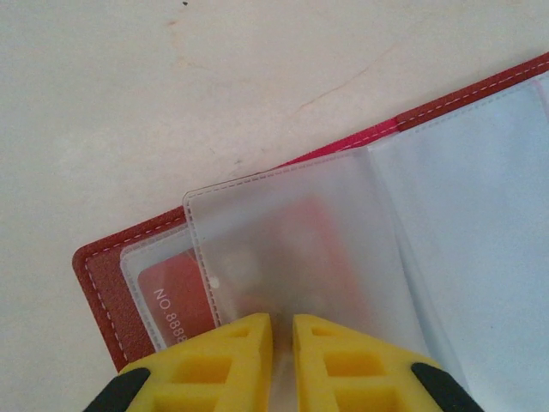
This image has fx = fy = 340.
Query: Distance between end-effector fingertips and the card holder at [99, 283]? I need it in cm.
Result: 5.4
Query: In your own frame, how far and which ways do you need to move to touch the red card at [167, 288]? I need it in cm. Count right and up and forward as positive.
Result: -3.3, 0.8, 0.8
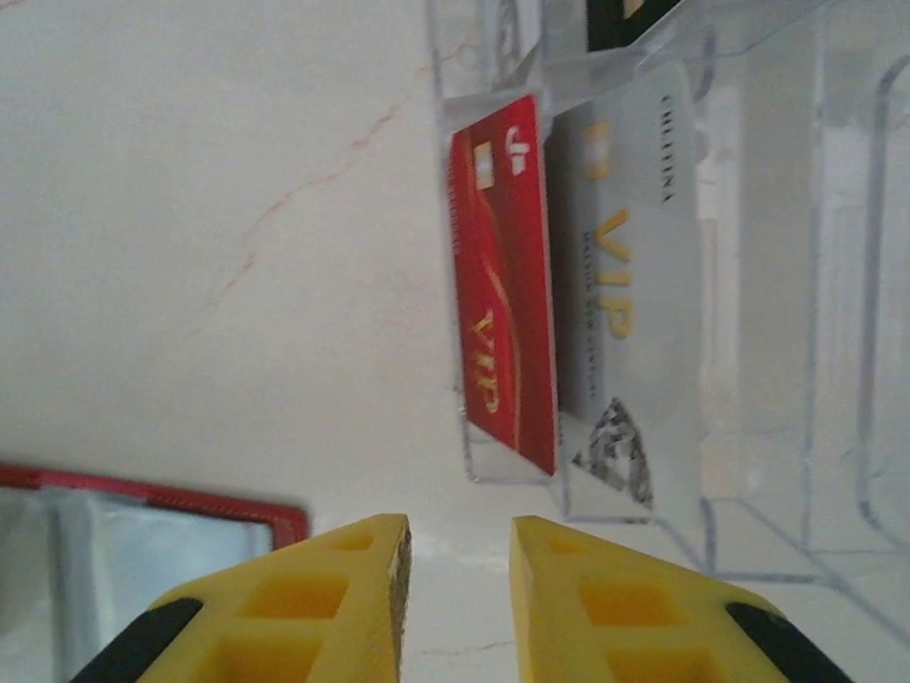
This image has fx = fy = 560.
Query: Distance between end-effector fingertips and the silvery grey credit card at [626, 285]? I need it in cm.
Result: 6.2
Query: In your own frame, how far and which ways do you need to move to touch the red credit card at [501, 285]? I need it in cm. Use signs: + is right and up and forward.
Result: 1.1, 2.0, 6.7
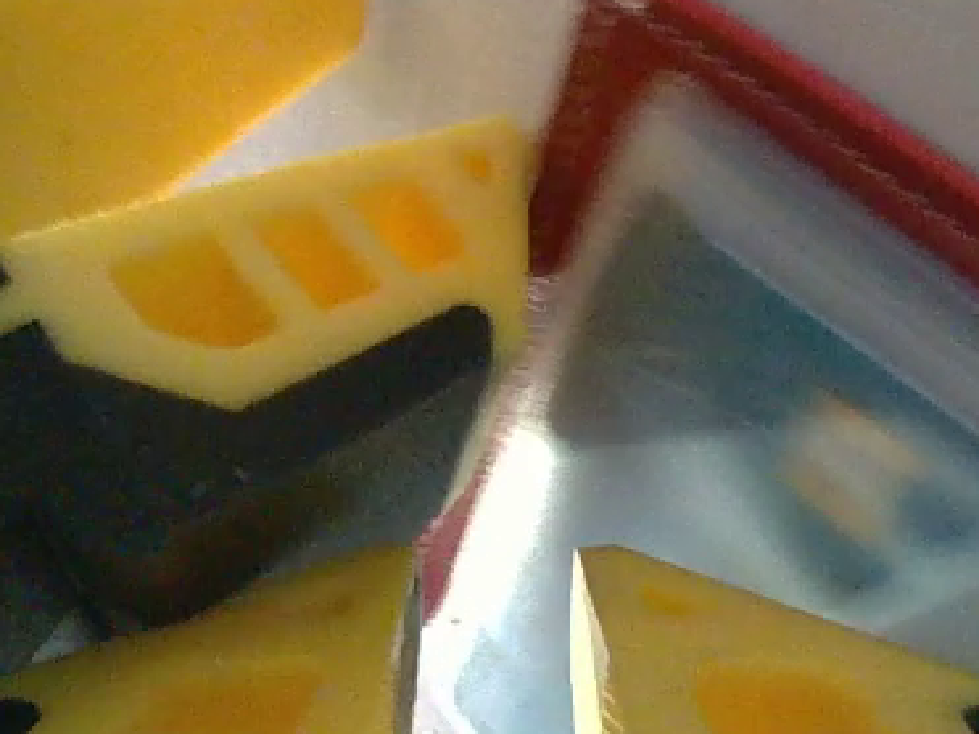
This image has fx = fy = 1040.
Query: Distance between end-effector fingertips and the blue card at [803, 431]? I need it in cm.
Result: 3.2
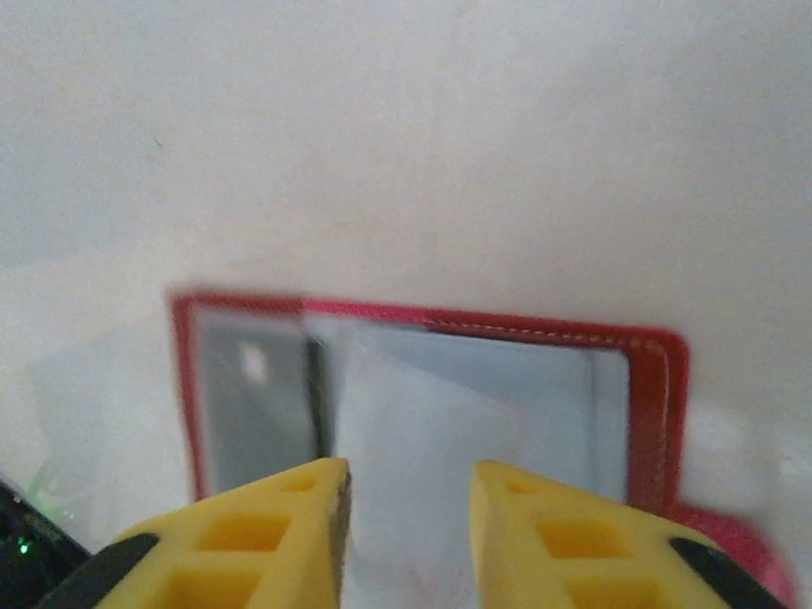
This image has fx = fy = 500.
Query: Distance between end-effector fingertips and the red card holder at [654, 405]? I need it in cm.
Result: 5.6
